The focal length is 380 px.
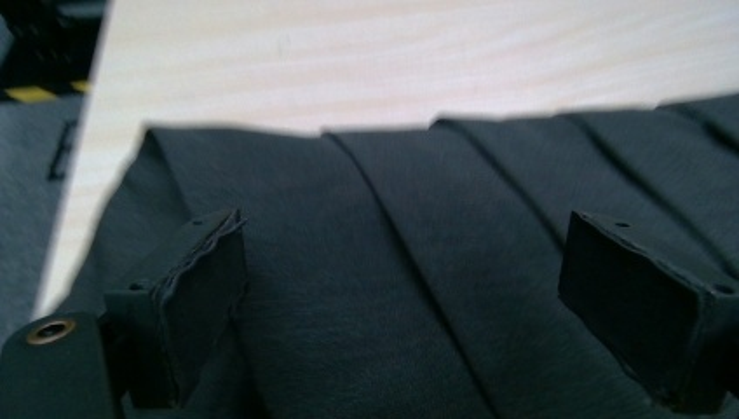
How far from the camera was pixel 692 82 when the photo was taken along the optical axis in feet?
0.74

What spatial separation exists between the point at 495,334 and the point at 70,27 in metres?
1.55

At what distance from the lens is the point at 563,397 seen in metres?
0.10

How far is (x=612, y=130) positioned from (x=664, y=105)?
0.05 metres

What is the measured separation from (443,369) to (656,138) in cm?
17.4

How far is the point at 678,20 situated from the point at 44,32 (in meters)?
1.46

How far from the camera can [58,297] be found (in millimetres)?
147

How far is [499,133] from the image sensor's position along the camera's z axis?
0.19 meters

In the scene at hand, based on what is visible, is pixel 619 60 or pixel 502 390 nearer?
pixel 502 390

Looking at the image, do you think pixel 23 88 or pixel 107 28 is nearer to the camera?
pixel 107 28

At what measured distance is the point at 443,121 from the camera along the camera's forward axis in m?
0.20

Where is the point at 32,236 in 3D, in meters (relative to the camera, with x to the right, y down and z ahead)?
(-0.745, 0.059, 0.828)

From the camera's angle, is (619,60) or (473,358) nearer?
(473,358)

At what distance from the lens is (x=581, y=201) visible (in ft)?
0.55

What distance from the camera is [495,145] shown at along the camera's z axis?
0.19 meters

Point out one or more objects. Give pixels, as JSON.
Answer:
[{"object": "cloth", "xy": [393, 194]}]

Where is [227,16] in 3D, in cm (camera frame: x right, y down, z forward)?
(-9.7, -13.2, 25.7)

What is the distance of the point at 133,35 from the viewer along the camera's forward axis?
24.4 centimetres
